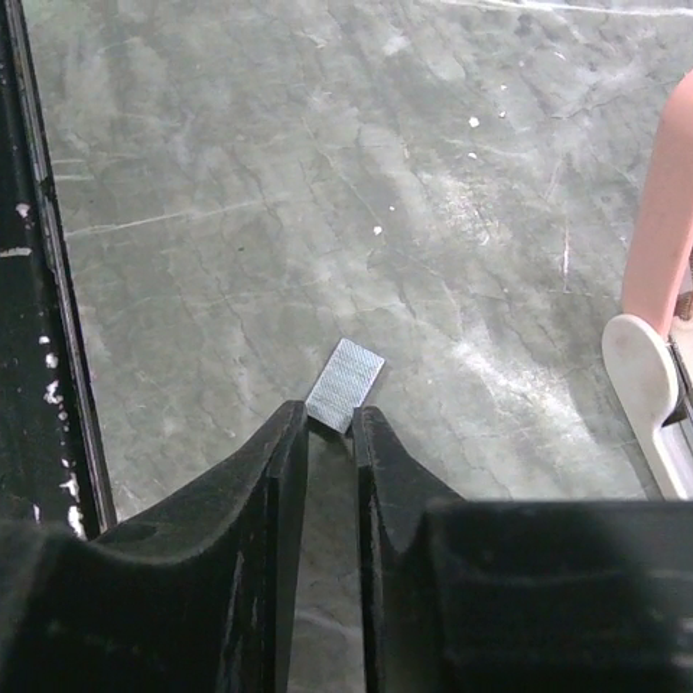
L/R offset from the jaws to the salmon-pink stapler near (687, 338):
right by 8.2 centimeters
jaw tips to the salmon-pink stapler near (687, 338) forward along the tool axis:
1.2 centimeters
